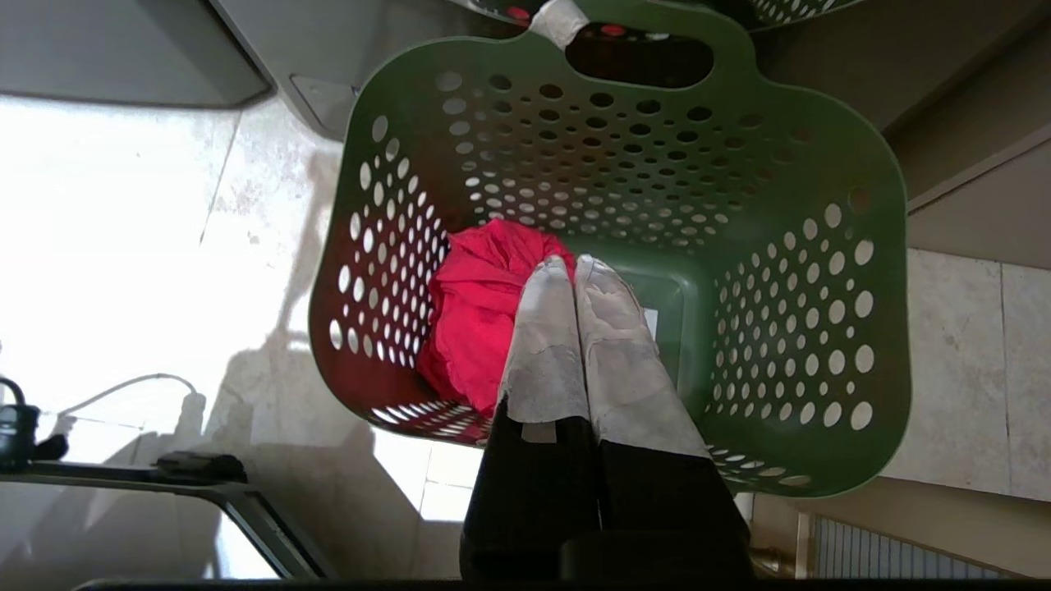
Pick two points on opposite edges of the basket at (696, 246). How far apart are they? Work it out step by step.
Physical size ~ 38.5 cm
Edge pixels: (338, 185), (907, 282)
Size in the image = sqrt((907 - 338)**2 + (282 - 185)**2) = 577 px
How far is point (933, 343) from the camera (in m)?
0.651
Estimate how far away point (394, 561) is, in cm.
57.8
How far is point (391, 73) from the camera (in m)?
0.373
